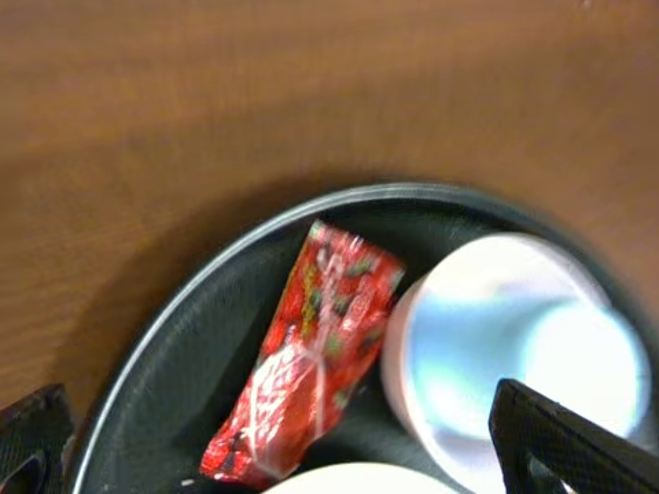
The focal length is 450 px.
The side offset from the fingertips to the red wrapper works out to 0.7 inches to the right.
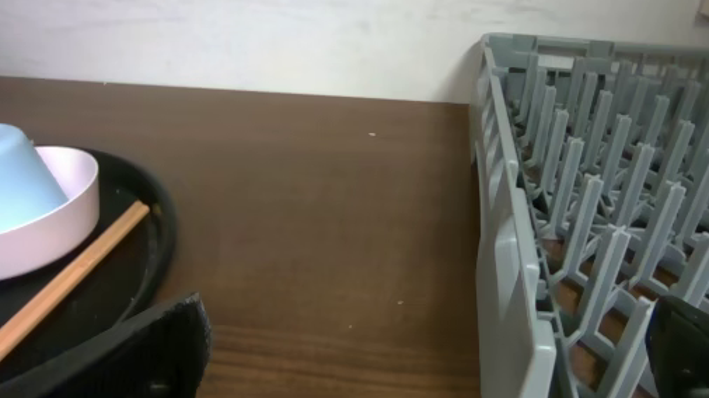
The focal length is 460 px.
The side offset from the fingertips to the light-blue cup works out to 10.6 inches to the left.
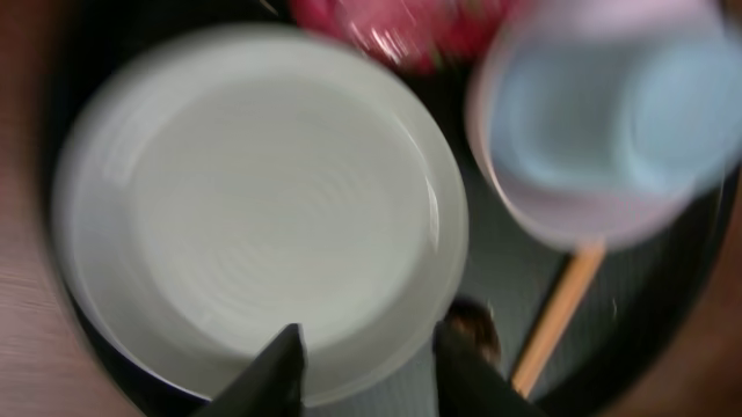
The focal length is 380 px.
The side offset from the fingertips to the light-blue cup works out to 3.4 inches to the right.
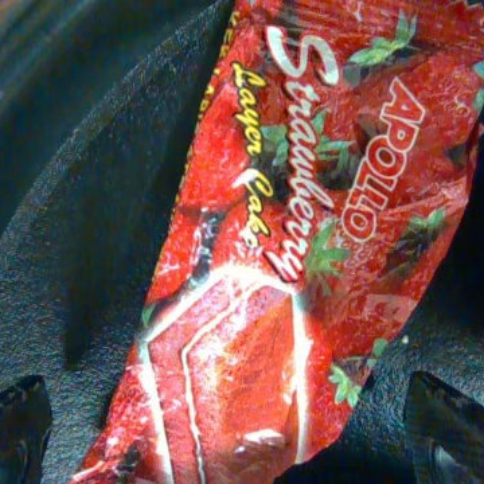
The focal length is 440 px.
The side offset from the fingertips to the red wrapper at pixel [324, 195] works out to 0.8 inches to the right.
